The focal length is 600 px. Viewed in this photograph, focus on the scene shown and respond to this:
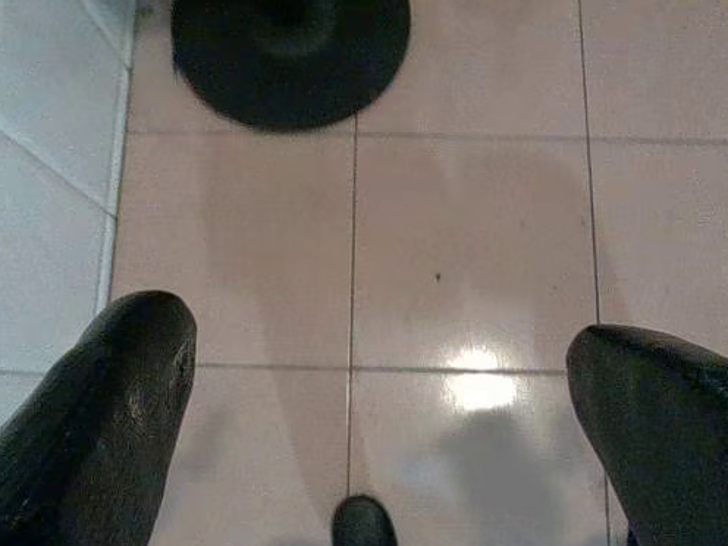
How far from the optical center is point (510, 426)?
0.647 metres

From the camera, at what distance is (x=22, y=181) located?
0.500m

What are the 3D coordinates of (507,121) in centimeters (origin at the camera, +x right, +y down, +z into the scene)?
(16.9, -17.9, 71.8)

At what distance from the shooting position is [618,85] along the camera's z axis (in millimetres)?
722

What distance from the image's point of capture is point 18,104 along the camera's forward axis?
494mm

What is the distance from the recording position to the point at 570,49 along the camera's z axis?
73.0cm

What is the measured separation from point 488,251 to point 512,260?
0.098ft

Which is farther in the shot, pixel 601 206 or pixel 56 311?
pixel 601 206

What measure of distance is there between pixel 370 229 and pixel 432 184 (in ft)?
0.295

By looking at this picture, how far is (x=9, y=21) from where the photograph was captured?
0.478 m

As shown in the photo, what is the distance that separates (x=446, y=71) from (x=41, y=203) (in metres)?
0.470

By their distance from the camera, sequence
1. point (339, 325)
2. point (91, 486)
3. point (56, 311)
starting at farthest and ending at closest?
point (339, 325) > point (56, 311) > point (91, 486)

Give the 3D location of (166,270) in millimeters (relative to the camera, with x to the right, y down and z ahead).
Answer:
(-229, -2, 693)

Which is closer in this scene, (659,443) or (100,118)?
(659,443)

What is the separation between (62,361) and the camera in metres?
0.075

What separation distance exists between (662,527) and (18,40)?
22.45 inches

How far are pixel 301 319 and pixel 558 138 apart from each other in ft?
1.202

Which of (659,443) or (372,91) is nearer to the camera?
(659,443)

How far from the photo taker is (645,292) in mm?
679

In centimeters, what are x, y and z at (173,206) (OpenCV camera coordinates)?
(-22.4, -7.8, 70.7)

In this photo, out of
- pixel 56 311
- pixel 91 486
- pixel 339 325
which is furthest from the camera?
pixel 339 325

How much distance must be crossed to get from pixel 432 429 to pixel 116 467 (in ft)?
1.993

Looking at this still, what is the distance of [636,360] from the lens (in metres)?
0.084
